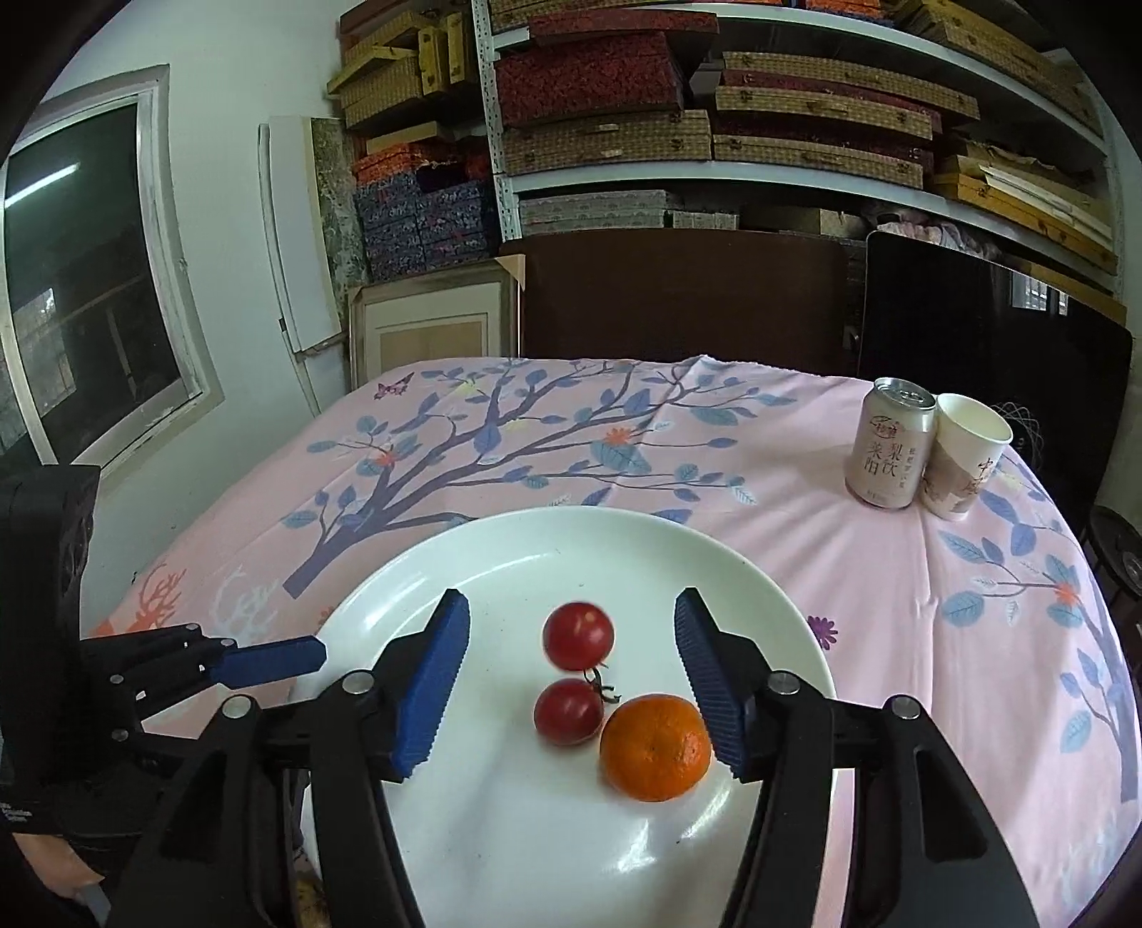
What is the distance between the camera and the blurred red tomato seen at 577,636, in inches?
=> 6.5
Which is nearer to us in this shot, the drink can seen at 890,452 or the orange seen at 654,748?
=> orange
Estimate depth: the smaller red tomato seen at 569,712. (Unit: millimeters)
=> 168
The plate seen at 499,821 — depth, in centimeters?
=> 14.8
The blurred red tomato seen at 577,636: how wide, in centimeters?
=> 2.9
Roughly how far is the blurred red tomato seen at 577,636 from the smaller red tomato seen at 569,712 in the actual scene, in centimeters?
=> 3.6
